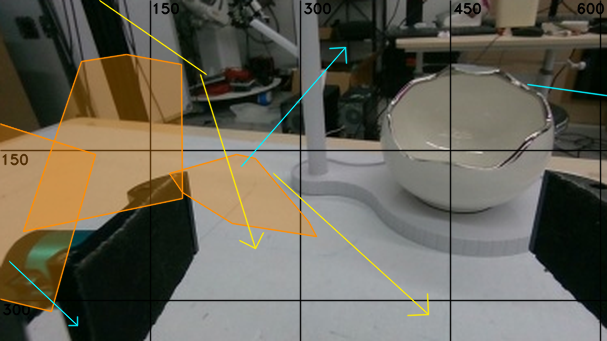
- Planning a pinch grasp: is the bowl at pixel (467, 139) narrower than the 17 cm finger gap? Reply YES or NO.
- YES
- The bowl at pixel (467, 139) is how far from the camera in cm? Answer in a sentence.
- The camera is separated from the bowl at pixel (467, 139) by 31.7 cm.
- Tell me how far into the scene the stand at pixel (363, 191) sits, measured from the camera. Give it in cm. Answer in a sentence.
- The distance from the camera to the stand at pixel (363, 191) comes out to 34.1 cm.
